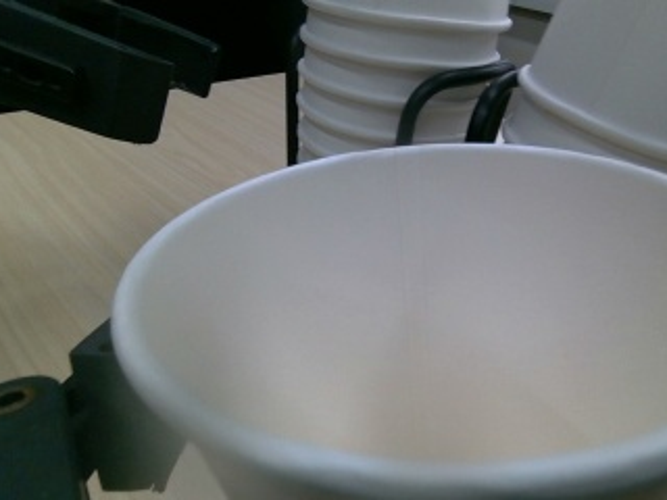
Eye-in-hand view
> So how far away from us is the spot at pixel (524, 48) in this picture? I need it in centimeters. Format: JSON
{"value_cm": 150}
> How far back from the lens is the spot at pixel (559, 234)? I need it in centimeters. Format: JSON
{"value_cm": 9}
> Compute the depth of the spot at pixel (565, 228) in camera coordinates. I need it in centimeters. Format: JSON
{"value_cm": 8}
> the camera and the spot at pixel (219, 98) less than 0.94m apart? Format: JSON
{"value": true}
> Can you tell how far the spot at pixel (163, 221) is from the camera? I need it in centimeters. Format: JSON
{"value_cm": 30}
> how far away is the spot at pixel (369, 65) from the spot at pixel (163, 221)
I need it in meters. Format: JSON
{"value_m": 0.19}
